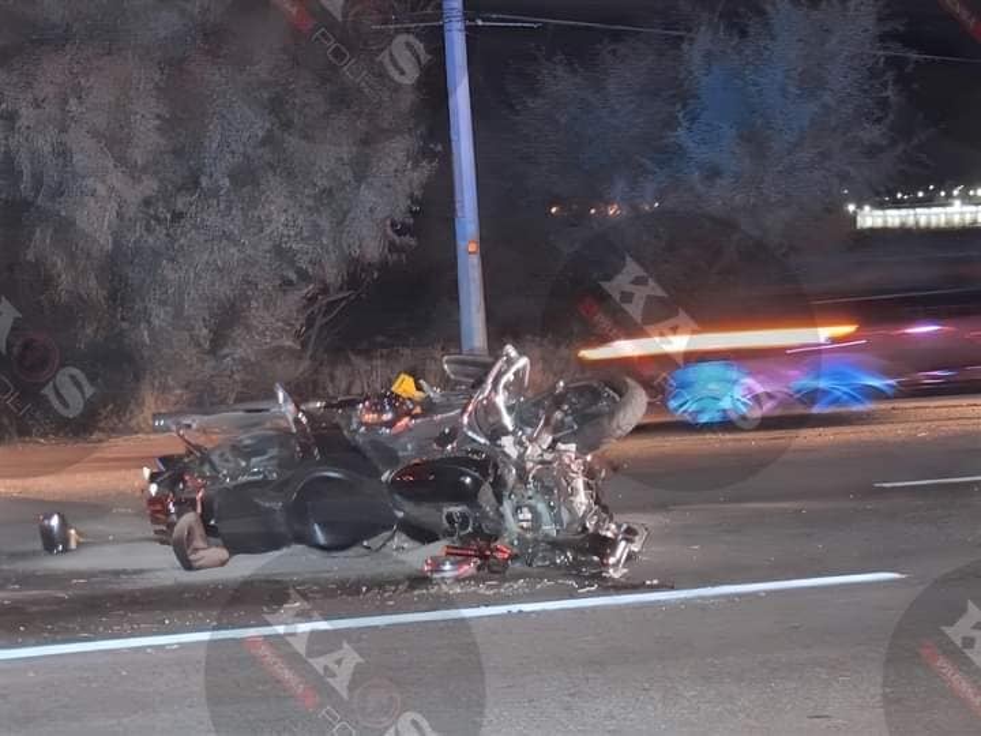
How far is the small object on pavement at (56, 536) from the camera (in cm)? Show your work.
Edge pixels: (57, 511), (57, 554)
Actual span: about 30.9 cm
Span in pixels = 554 - 511 = 43 px
Focal length: about 1500 px
Depth = focal length * actual span / span in pixels = 1500 * 30.9 / 43 = 1077.9 cm
